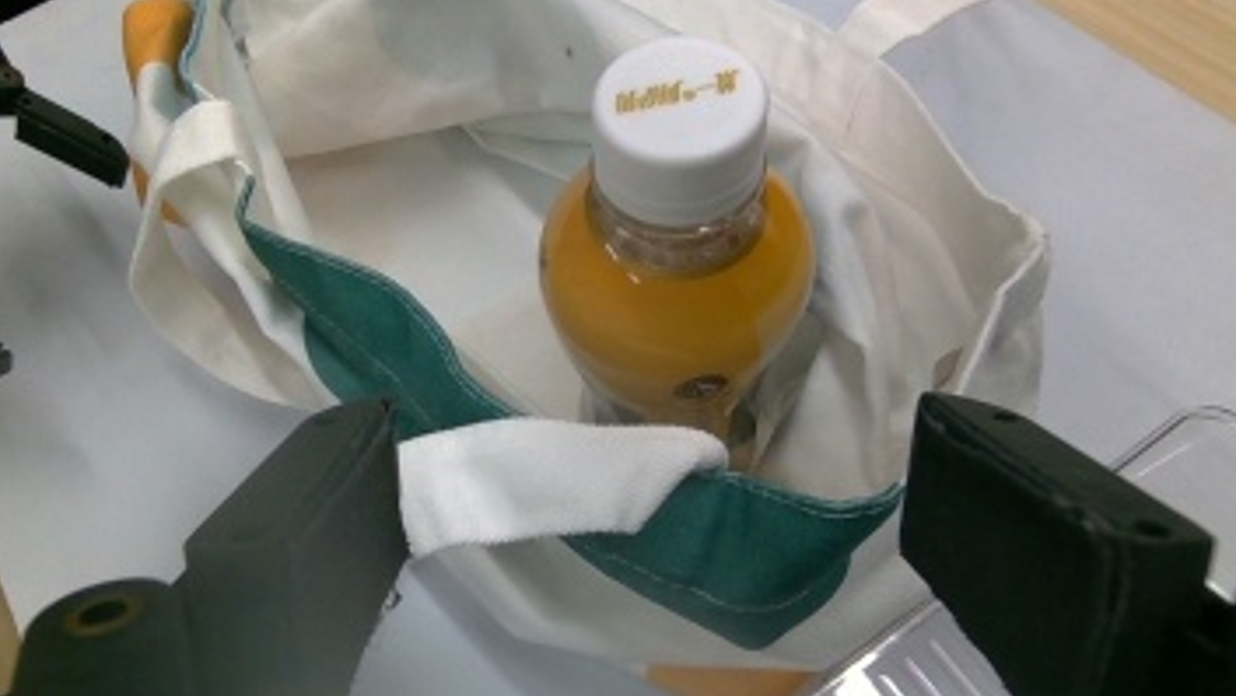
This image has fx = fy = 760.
Operator: If you cropped inward from the left edge of this photo, which would be cut off first, the bottle at (674, 246) or the white strap at (877, 19)?
Robot: the bottle
Operator: Which horizontal direction in the image must a gripper holding the white strap at (877, 19) go to deliver it to the bottle at (674, 246), left or right?
Robot: left
Operator: Is it false that the tote bag at (358, 138) sits right of the photo's centre?
Robot: yes
Operator: With focus locked on the bottle at (674, 246), does the white strap at (877, 19) sit behind the focus or in front of the focus?
Robot: behind the focus
